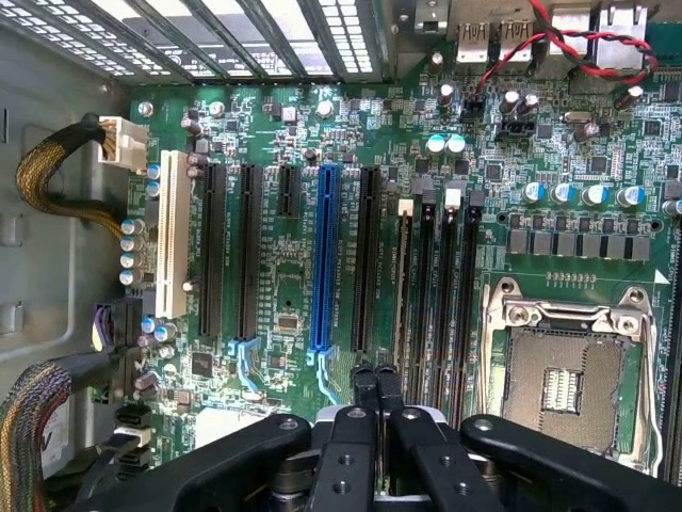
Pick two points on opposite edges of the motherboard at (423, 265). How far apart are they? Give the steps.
Physical size ≈ 26.7 cm
Edge pixels: (126, 260), (674, 270)
Size in pixels = √((674 - 126)² + (270 - 260)²) = 548 px
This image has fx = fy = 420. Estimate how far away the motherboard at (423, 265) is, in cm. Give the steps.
Depth = focal length · physical size / size in pixels = 420 · 26.7 / 548 = 20.5 cm
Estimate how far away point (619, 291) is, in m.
0.190
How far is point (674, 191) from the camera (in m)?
0.183
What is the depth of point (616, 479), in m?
0.079
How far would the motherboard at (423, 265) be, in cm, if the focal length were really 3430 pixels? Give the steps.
Depth = focal length · physical size / size in pixels = 3430 · 26.7 / 548 = 167.1 cm
